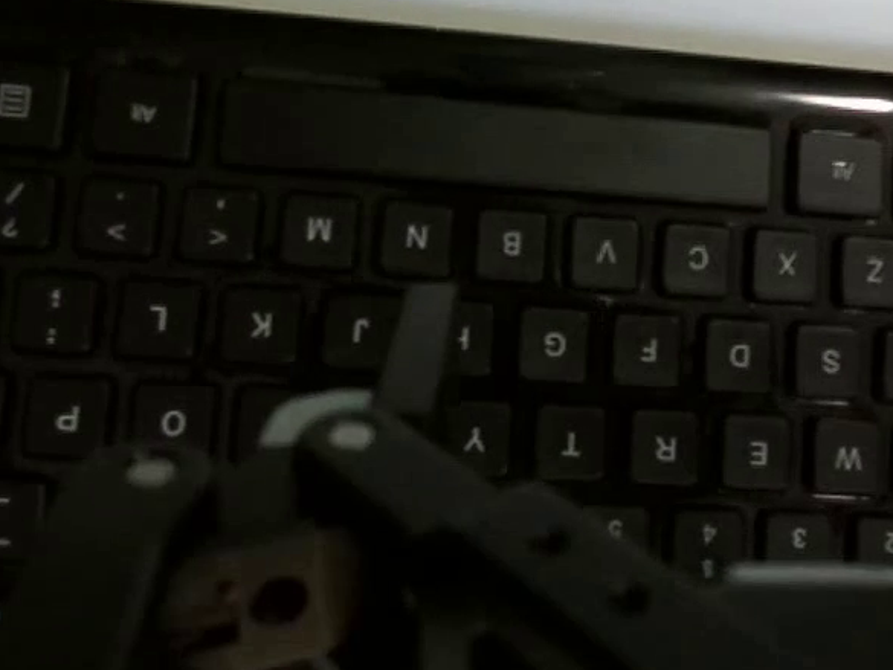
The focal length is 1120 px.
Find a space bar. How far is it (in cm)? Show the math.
Position in the image: (307, 128)
Edge pixels: (222, 121), (769, 165)
Apparent span = √((769 - 222)² + (165 - 121)²) = 549 px
Real span ≈ 11.0 cm
Depth = focal length · real span / apparent span = 1120 · 11.0 / 549 = 22.4 cm
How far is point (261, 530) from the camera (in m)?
0.11
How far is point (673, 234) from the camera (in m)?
0.23
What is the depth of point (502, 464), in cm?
21.8
